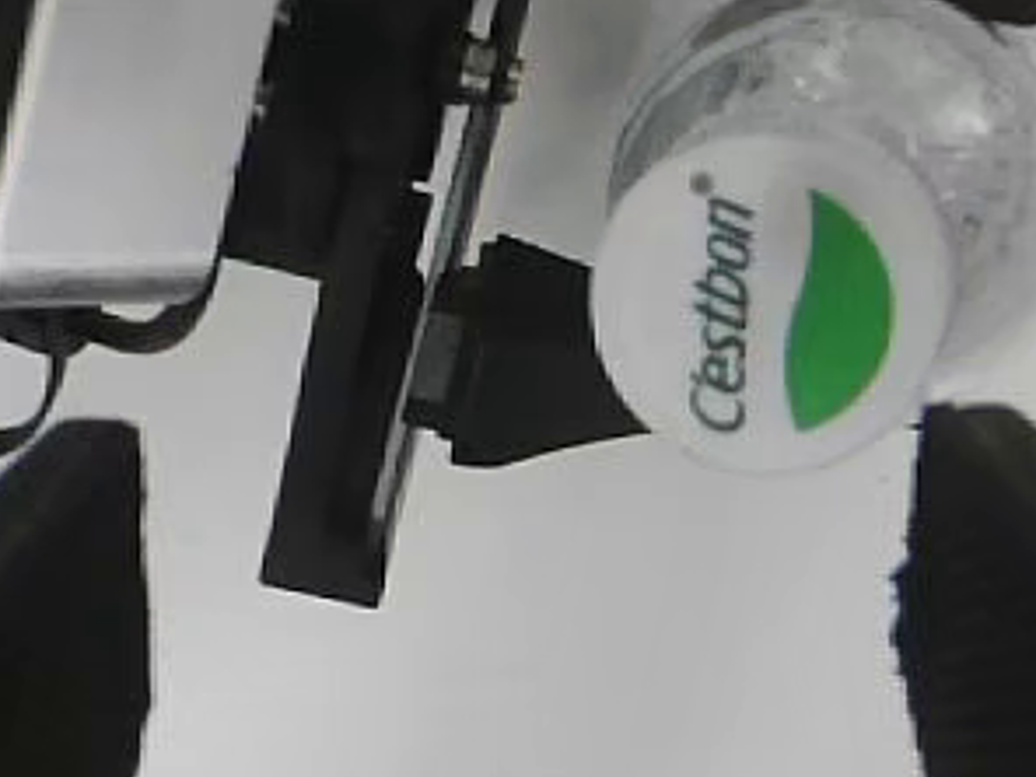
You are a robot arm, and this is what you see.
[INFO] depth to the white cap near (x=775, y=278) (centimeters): 14.6
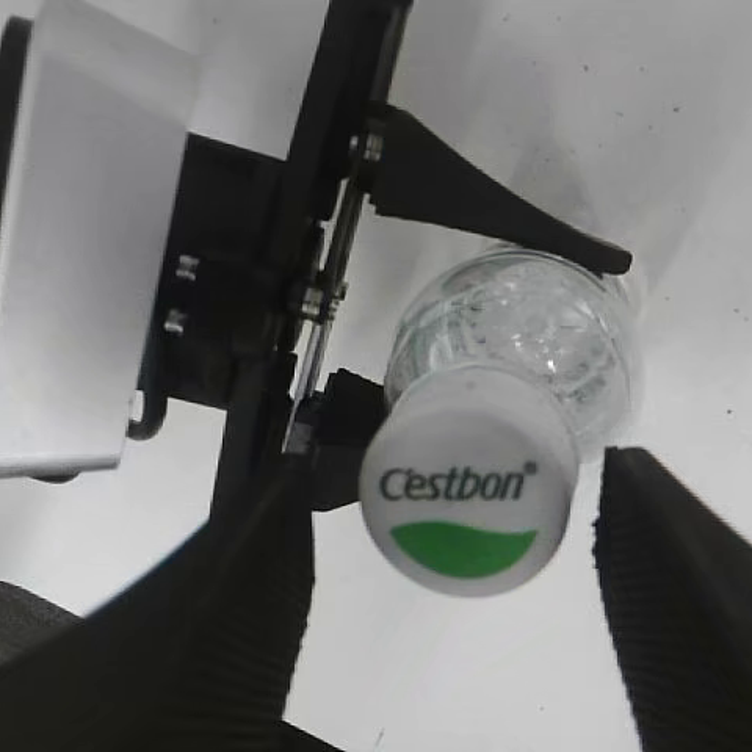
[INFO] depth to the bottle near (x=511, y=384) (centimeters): 11.1
